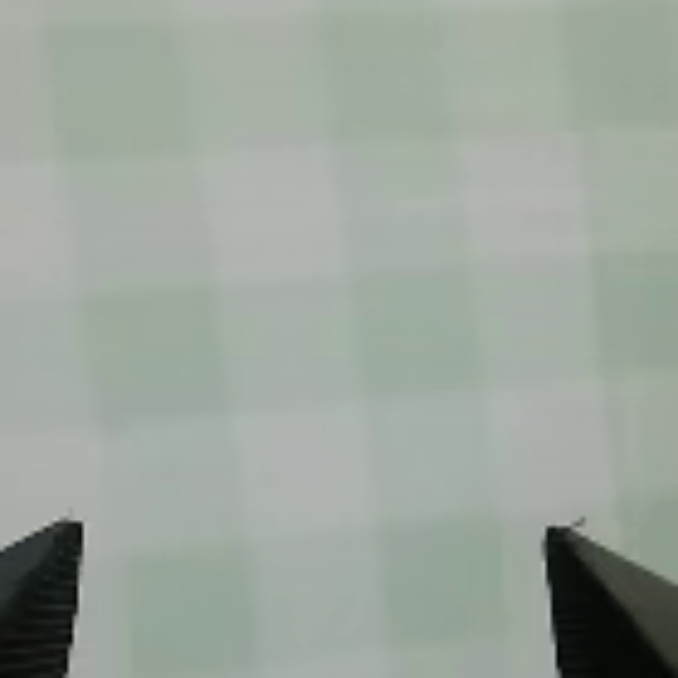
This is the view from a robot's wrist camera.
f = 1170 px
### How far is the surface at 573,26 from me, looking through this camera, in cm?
36.2

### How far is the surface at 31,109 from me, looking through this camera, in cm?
33.0

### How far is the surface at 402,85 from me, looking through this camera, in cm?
35.1

